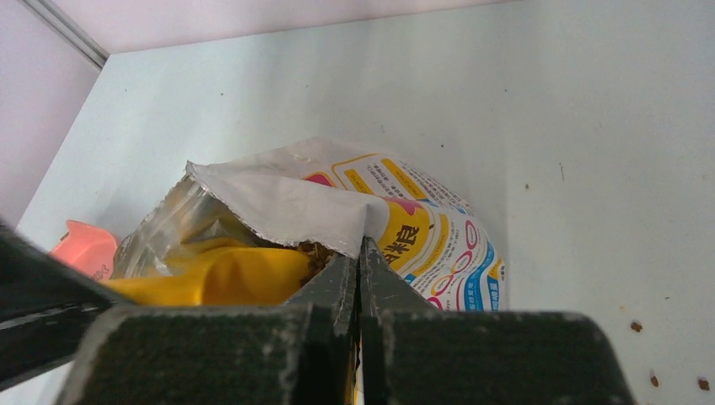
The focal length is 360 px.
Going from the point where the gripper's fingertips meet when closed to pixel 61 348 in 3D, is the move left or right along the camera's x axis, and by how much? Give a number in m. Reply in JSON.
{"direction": "left", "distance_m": 0.130}

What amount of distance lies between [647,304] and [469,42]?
1.378 ft

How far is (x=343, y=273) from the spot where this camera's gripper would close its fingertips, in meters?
0.05

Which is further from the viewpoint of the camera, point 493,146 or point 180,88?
point 180,88

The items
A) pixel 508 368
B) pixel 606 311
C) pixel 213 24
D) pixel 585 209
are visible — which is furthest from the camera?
pixel 213 24

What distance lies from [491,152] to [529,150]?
0.05 metres

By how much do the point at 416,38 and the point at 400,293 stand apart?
58.6 centimetres

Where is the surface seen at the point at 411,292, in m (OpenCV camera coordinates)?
(0.013, 0.022, 0.090)

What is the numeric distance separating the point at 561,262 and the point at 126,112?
76.4 centimetres

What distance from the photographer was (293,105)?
1.935 ft

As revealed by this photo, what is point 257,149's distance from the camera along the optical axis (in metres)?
0.56

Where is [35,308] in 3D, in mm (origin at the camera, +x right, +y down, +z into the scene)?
(-137, 44, 151)

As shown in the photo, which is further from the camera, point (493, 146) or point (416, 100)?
point (416, 100)

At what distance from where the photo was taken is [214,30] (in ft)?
2.32

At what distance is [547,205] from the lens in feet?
1.38

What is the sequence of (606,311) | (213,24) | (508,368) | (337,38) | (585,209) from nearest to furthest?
1. (508,368)
2. (606,311)
3. (585,209)
4. (337,38)
5. (213,24)

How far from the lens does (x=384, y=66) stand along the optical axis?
580mm

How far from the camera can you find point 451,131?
49.6 cm

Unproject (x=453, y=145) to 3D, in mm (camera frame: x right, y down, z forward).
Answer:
(124, -78, 485)

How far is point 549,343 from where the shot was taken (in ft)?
0.11

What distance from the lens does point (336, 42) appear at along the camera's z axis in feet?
2.07

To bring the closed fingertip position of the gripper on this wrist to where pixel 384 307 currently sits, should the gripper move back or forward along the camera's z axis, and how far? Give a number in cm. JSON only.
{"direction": "back", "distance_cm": 6.9}

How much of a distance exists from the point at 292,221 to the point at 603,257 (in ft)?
1.22

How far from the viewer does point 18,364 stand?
14.4cm

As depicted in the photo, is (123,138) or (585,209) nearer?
(585,209)

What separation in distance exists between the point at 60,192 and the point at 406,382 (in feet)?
2.64

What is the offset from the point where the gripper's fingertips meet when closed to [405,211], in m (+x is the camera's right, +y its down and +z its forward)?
(0.022, -0.014, 0.020)
